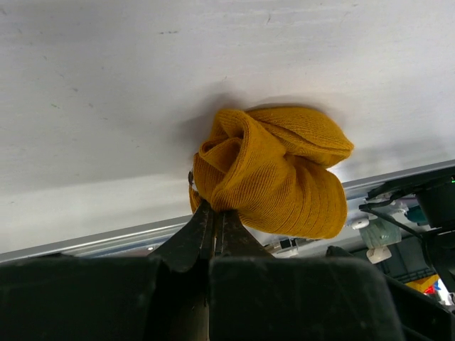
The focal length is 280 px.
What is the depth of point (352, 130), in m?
0.17
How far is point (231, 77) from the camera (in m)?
0.10
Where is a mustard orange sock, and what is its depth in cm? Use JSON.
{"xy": [274, 170], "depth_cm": 12.1}
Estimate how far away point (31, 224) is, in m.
0.18
